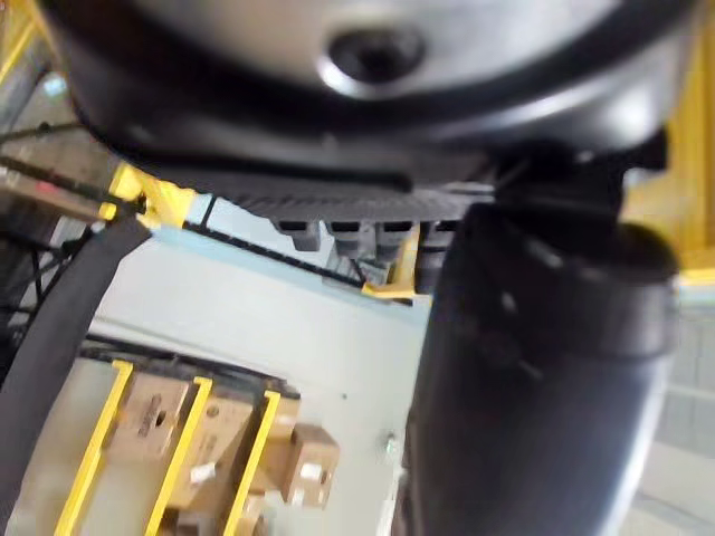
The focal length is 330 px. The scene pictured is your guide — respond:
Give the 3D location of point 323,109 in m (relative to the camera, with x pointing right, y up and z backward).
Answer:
(-0.008, 0.028, -0.052)

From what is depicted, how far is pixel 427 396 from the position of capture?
66mm

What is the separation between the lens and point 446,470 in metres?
0.06

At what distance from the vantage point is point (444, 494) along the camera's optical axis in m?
0.06

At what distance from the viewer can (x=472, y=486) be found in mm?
59

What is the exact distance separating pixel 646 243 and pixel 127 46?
0.284 feet

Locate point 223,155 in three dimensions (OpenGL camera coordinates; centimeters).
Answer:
(-2.5, 2.2, -5.6)

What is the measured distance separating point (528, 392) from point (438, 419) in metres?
0.02

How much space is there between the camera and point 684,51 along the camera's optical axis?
0.160 ft

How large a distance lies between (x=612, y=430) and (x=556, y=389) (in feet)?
0.04

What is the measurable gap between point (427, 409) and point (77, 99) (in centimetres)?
8.3

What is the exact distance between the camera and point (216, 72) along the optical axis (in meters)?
0.05

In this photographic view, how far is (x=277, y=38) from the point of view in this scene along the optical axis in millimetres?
50

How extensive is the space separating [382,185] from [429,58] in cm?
2.0

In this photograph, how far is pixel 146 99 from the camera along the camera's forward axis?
0.05 metres

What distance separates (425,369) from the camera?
68mm

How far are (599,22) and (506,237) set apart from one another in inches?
1.23

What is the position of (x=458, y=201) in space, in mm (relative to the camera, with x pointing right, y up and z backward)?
(16, 16, -64)
